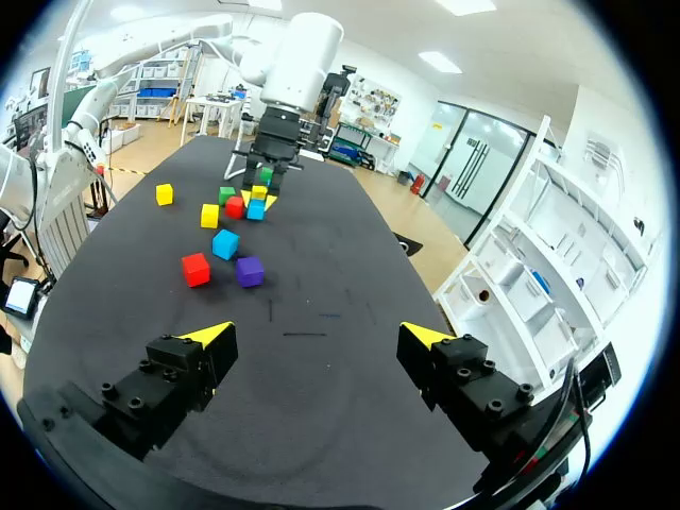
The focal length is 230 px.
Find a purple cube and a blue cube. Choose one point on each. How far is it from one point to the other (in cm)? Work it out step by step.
Purple cube: at (249, 268), depth ~ 28.7 cm
Blue cube: at (225, 243), depth ~ 30.8 cm
Offset across the image ~ 5.6 cm
Depth offset = 30.8 - 28.7 = 2.1 cm
Distance = sqrt(offset across the image**2 + depth offset**2) = sqrt(5.6**2 + 2.1**2) = 6.0 cm
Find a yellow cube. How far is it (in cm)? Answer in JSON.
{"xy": [164, 190], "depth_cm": 34.5}
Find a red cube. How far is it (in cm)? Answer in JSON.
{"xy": [194, 265], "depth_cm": 25.3}
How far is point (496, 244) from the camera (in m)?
1.121
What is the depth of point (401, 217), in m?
2.937
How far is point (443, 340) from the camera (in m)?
0.076
